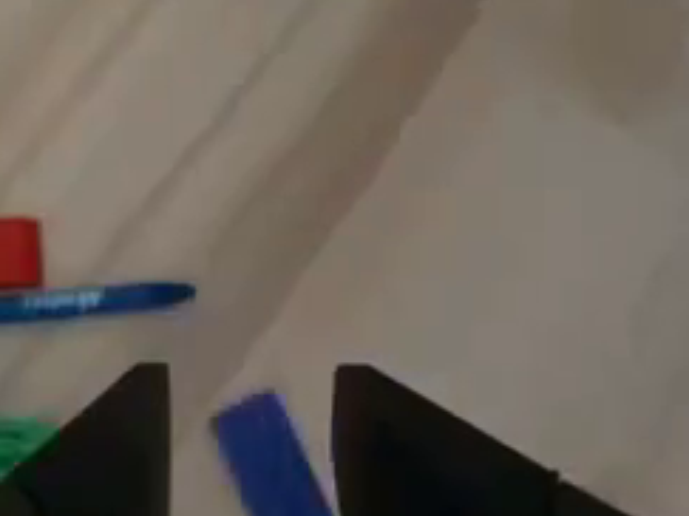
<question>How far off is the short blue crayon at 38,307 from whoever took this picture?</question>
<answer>10.0 in from the camera.</answer>
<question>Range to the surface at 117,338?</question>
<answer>Somewhere near 10.4 in.</answer>
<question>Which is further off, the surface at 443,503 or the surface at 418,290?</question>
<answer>The surface at 418,290 is further away.</answer>
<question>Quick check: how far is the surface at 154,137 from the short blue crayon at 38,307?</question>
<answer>Just about 2.6 in.</answer>
